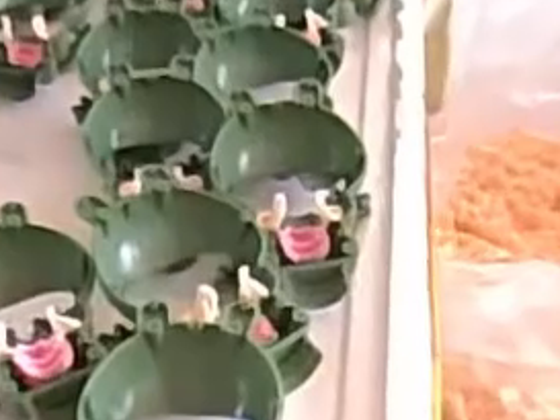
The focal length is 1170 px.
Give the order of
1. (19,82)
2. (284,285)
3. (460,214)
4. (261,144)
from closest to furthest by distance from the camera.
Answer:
(284,285) < (261,144) < (19,82) < (460,214)

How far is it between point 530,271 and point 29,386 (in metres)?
0.268

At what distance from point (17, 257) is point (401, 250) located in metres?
0.145

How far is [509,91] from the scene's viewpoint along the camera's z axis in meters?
0.679

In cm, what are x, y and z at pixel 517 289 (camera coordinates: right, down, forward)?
(11.1, 3.7, 54.6)

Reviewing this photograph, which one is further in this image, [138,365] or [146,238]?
[146,238]

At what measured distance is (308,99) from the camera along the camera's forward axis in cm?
49.1

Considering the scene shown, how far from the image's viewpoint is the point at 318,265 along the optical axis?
1.418ft

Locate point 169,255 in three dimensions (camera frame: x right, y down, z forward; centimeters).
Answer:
(-4.1, 1.7, 43.8)

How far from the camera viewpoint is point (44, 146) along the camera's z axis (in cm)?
57.8

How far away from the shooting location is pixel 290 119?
1.580ft

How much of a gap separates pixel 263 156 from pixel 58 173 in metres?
0.142

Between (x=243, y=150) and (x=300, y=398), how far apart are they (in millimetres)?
113

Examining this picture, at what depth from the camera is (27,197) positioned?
0.558 m

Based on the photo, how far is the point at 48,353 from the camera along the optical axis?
394 millimetres

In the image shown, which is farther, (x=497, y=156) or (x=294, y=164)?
(x=497, y=156)

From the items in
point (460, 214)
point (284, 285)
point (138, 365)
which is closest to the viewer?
point (138, 365)

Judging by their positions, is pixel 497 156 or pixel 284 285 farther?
pixel 497 156

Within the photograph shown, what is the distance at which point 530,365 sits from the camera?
0.548m

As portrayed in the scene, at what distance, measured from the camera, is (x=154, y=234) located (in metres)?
0.436

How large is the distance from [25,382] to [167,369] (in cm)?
5.0

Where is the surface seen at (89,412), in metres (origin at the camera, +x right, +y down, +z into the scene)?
(-0.058, 0.062, 0.360)

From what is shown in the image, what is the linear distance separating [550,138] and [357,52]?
0.471ft
